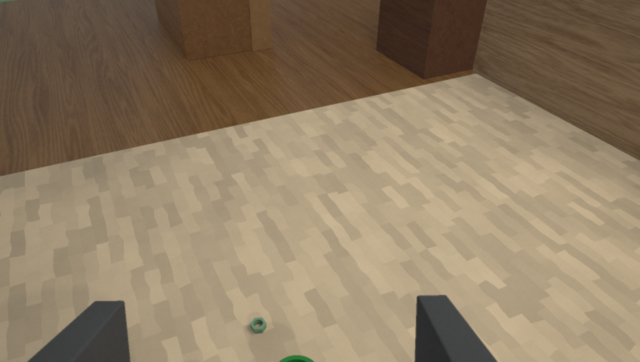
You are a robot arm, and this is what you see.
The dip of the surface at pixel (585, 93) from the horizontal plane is 90°.
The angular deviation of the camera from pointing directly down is 54°.
